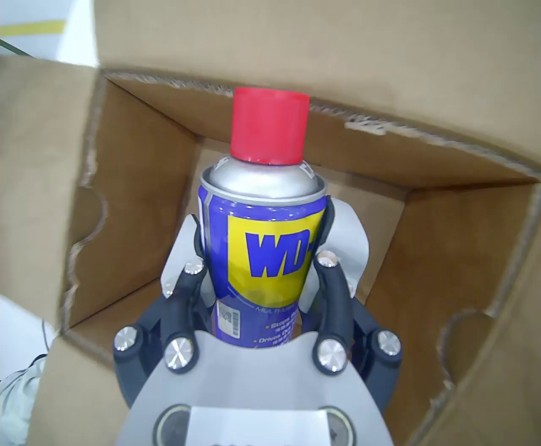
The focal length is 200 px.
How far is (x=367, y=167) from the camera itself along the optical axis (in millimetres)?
200

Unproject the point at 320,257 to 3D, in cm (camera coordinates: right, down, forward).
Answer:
(2.4, 1.8, 8.0)

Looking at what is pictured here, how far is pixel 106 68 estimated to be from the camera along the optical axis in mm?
131

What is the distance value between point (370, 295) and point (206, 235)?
25.1 centimetres

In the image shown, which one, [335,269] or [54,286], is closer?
[335,269]

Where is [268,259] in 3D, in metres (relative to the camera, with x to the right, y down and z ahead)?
(0.003, 0.019, 0.085)

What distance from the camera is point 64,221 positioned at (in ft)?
0.491

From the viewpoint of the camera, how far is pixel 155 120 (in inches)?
8.31

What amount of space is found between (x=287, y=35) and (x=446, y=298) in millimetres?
193

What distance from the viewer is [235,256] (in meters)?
0.087

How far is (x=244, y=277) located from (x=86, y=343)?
18.5cm

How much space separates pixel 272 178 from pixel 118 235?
0.684 ft

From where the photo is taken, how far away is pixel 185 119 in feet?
0.712

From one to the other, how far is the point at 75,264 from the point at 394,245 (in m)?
0.329

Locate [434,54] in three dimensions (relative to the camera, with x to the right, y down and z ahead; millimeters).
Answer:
(80, -74, 82)

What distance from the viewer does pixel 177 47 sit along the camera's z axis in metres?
0.108

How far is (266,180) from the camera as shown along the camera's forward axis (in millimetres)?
79

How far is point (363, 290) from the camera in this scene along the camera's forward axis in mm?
260

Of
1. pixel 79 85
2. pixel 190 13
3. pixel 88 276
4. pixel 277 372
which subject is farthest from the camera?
pixel 88 276

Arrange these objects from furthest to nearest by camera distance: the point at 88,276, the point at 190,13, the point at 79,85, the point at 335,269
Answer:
1. the point at 88,276
2. the point at 79,85
3. the point at 190,13
4. the point at 335,269

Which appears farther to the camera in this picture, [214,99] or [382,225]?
[382,225]

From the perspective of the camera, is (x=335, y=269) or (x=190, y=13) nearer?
(x=335, y=269)
